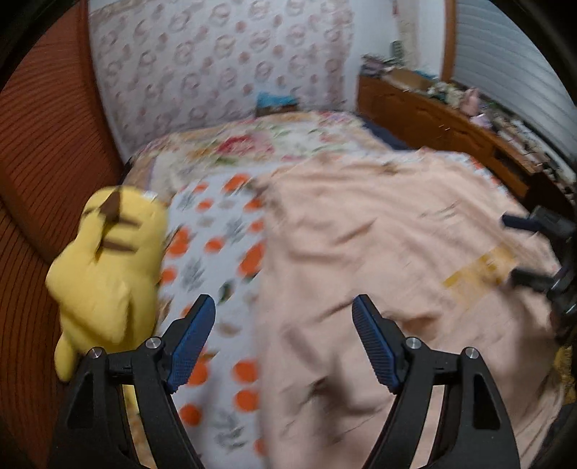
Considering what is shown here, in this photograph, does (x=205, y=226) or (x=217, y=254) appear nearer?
(x=217, y=254)

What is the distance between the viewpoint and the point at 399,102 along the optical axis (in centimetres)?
138.8

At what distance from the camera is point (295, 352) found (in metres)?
0.155

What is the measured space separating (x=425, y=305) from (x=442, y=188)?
0.731 feet

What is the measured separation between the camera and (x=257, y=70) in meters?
1.482

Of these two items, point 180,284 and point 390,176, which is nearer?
point 180,284

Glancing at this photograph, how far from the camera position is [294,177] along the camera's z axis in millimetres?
283

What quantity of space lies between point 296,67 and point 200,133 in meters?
1.172

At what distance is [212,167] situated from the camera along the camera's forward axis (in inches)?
33.16

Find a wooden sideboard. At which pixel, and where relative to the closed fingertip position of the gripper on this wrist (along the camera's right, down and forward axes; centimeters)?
[433, 115], offset (107.6, -94.3, 100.6)

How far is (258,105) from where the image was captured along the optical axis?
65.92 inches

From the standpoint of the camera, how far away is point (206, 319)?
4.04 inches

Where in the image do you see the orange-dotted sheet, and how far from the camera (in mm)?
(224, 245), 231 mm

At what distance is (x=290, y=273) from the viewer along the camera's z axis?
20.0 cm

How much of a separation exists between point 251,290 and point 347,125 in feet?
4.175

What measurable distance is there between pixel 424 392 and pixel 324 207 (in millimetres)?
219

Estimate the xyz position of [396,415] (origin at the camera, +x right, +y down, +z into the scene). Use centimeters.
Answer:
(3.1, 4.7, 4.1)

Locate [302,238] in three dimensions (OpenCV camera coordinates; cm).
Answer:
(1.9, -0.4, 21.9)

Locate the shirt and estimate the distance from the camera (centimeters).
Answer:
[379, 271], 20.0 centimeters

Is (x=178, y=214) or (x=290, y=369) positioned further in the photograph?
(x=178, y=214)

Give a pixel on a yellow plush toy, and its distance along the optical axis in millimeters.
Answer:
(105, 263), 311 millimeters
